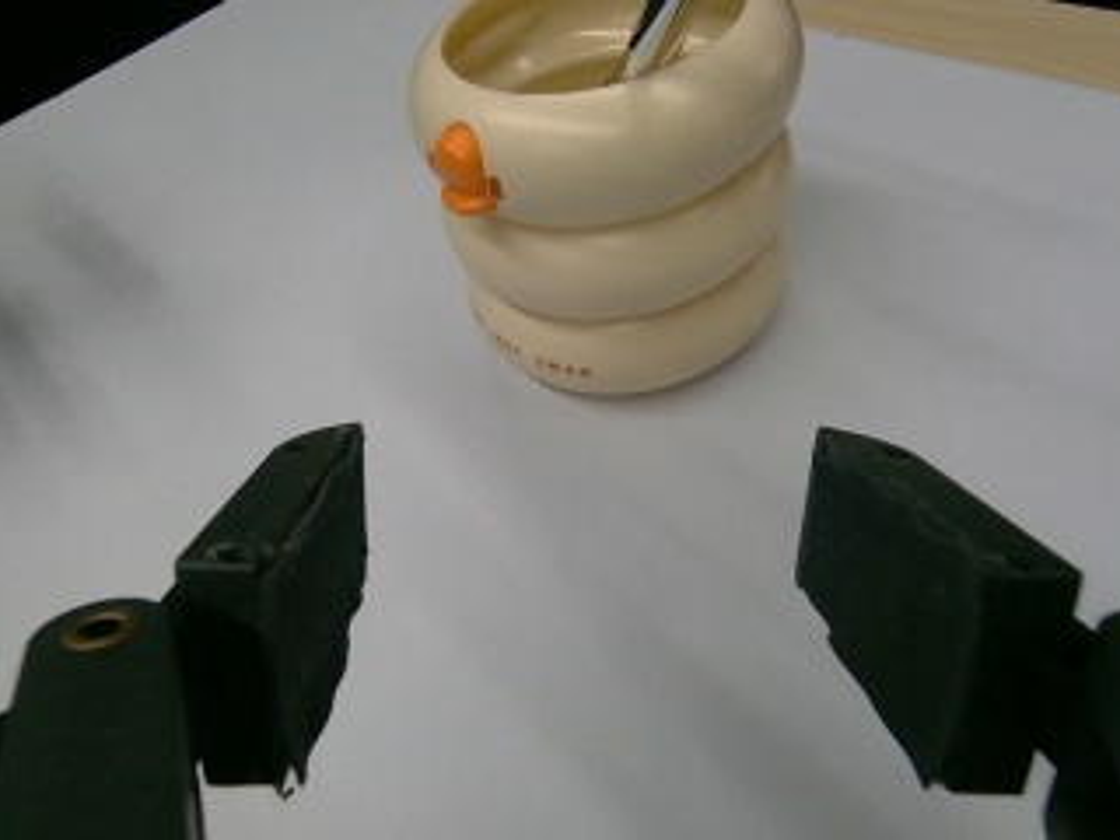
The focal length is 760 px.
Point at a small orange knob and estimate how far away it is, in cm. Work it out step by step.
Location: (456, 159)
Edge pixels: (445, 135), (481, 215)
Size in pixels = √((481 - 445)² + (215 - 135)²) = 88 px
Actual size ≈ 2.0 cm
Distance = focal length × actual size / size in pixels = 760 × 2.0 / 88 = 17.3 cm
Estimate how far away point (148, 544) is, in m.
0.247
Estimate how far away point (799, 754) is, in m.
0.167
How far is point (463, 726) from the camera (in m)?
0.188
